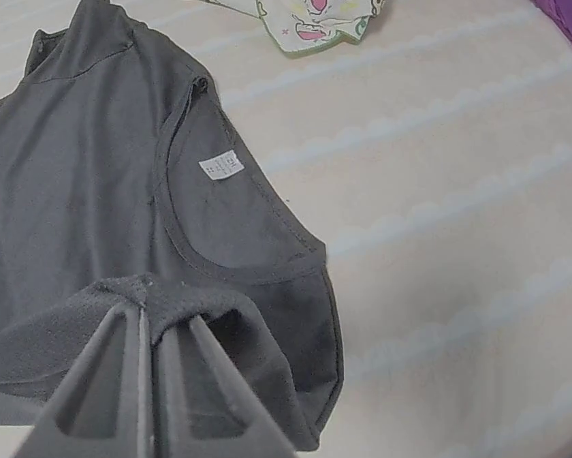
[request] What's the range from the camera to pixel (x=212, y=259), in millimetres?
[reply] About 251 millimetres from the camera.
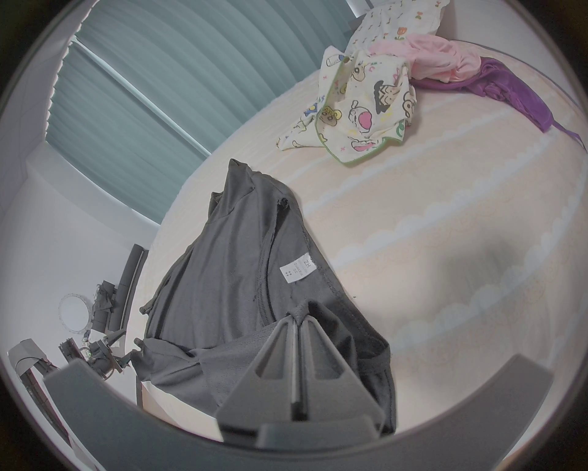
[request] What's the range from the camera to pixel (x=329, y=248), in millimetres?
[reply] About 152 millimetres from the camera.
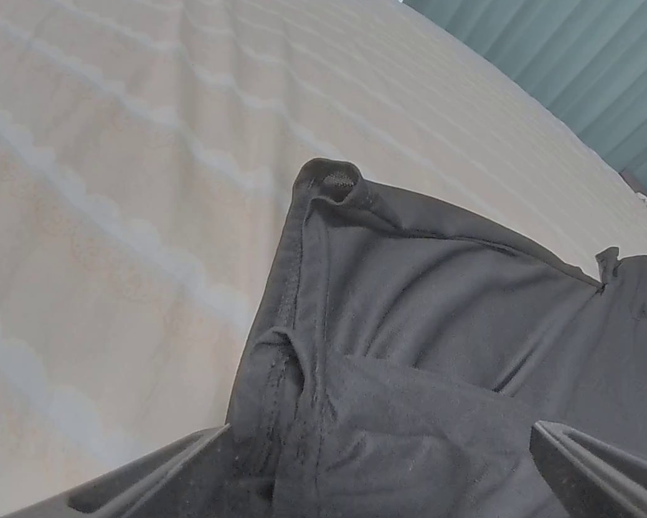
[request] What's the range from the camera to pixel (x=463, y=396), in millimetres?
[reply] About 157 millimetres from the camera.
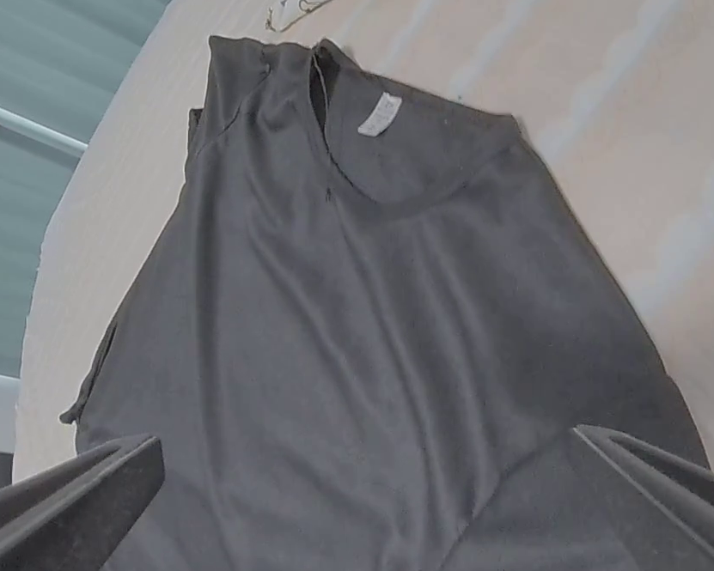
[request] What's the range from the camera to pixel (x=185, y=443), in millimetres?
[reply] About 344 millimetres from the camera.
